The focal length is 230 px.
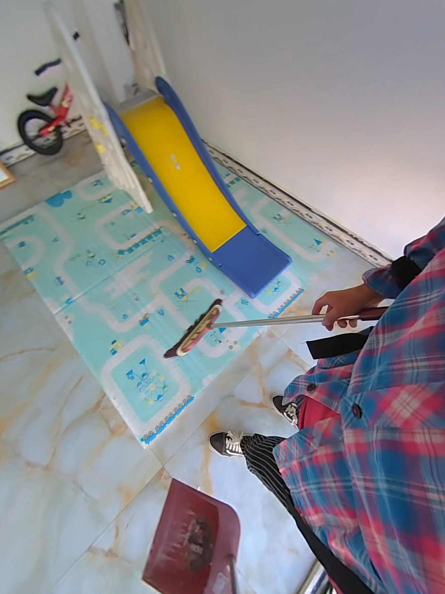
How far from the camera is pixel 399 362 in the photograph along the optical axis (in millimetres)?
192

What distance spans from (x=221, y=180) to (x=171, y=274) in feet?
2.229

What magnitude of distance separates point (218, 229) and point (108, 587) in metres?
1.717

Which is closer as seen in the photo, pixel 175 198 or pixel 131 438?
pixel 131 438

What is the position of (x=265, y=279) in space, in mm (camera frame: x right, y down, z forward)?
(256, -104, 1365)

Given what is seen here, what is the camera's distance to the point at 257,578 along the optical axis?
0.847 meters

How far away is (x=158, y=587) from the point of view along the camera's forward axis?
68.8 centimetres

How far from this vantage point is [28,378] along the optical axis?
1.145 m

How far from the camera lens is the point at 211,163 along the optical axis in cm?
141.7

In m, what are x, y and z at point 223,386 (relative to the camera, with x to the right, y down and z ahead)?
(0.004, 0.435, 1.121)

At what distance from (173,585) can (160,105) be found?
2021 mm

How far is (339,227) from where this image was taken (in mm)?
1433

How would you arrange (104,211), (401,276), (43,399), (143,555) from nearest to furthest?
1. (401,276)
2. (143,555)
3. (43,399)
4. (104,211)

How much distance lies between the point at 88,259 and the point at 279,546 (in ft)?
5.586

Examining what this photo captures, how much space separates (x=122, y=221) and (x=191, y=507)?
1612mm

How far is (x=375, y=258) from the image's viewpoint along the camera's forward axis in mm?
1423

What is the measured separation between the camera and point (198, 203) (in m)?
1.484

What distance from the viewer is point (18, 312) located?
129.4cm

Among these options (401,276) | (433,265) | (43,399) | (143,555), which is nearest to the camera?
(433,265)

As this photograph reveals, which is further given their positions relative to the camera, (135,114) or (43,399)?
(135,114)

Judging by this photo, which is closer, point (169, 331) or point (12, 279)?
point (169, 331)

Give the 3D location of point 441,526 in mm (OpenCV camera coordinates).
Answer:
(129, 135, 135)

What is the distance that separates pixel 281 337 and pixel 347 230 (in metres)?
0.779
